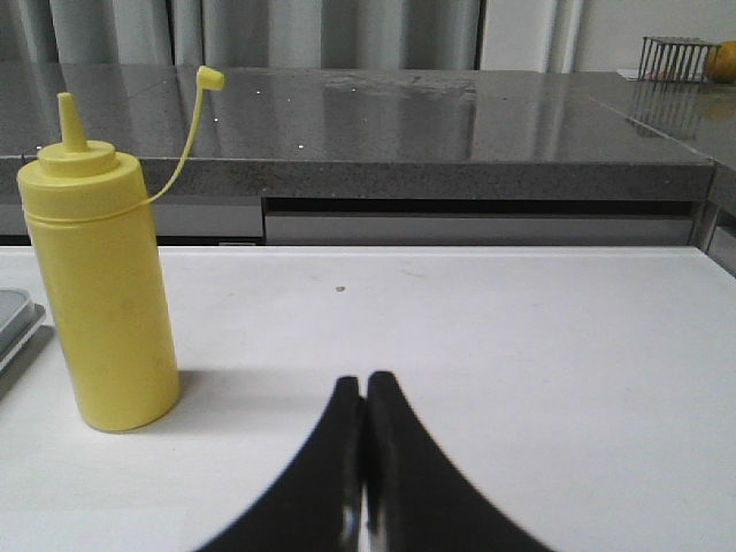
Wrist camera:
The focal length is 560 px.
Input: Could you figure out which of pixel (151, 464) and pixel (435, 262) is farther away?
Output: pixel (435, 262)
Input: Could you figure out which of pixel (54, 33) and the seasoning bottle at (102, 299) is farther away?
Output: pixel (54, 33)
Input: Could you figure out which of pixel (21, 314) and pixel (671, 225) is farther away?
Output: pixel (671, 225)
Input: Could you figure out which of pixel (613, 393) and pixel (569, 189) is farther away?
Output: pixel (569, 189)
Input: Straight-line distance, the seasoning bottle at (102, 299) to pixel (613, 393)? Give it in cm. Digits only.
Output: 33.9
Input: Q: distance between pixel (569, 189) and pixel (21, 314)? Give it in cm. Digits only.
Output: 50.1
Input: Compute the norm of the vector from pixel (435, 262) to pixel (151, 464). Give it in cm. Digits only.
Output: 33.4
